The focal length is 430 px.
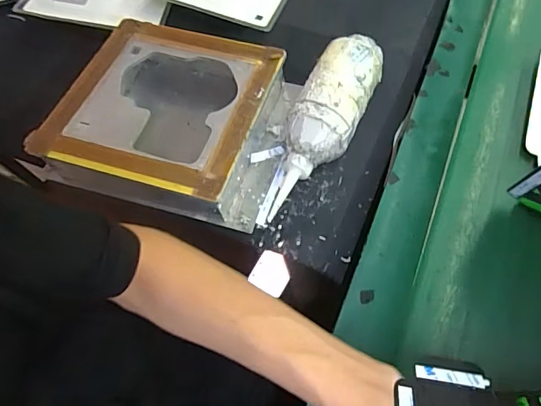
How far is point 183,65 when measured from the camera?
555 millimetres

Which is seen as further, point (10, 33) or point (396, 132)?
point (10, 33)

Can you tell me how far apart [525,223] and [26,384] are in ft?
1.642

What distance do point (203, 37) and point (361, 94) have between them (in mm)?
199

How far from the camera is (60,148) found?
1.469ft

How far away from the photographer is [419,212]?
42.2 cm

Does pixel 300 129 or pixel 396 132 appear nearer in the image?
pixel 300 129

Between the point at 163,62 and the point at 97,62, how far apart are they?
8.7 centimetres

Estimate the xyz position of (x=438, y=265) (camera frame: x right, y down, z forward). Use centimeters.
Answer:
(16.1, 5.9, 40.1)

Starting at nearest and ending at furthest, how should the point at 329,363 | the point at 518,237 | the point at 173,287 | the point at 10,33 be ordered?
the point at 329,363 → the point at 173,287 → the point at 518,237 → the point at 10,33

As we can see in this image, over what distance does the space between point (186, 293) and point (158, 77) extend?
1.072 feet

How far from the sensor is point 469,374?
0.979 ft

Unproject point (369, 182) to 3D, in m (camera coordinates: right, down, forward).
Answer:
(0.112, -0.024, 0.472)

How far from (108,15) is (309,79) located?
0.278m

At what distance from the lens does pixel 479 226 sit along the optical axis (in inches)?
16.27

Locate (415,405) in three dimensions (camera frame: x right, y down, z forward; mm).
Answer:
(95, 130, 281)

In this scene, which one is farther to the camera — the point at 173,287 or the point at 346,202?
the point at 346,202

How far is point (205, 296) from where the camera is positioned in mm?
342

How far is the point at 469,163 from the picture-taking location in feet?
1.441

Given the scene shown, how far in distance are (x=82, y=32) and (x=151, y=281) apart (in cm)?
41.4

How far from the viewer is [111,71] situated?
490 millimetres

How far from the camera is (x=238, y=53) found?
1.601ft

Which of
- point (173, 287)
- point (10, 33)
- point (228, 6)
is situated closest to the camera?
point (173, 287)
